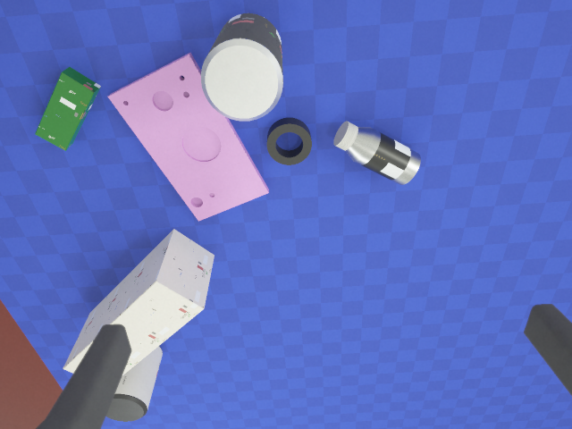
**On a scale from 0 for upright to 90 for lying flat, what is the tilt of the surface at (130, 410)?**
90°

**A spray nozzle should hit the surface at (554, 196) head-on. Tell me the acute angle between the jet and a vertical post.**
0°

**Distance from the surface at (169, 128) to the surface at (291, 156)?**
6 inches

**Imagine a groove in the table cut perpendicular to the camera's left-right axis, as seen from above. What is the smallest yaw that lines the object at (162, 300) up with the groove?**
45°

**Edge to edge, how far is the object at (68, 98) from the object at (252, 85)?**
5 inches

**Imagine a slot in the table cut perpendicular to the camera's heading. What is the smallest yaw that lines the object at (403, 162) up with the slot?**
29°

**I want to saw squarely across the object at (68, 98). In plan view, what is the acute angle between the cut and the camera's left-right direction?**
38°

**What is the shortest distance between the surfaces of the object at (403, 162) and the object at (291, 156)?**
1 inch

